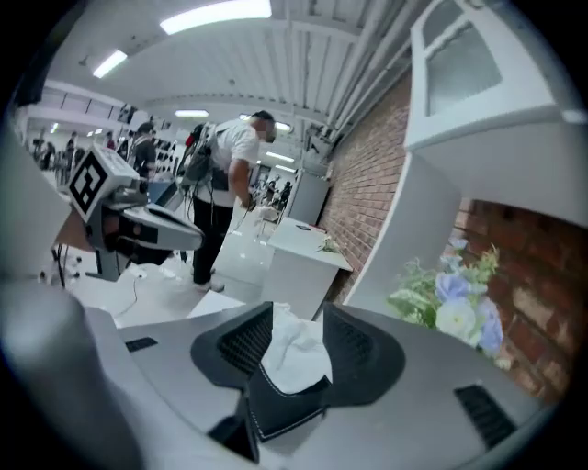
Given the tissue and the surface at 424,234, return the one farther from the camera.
The surface at 424,234
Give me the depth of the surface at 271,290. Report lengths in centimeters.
About 94.8 centimetres
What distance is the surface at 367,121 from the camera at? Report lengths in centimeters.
About 130.9 centimetres
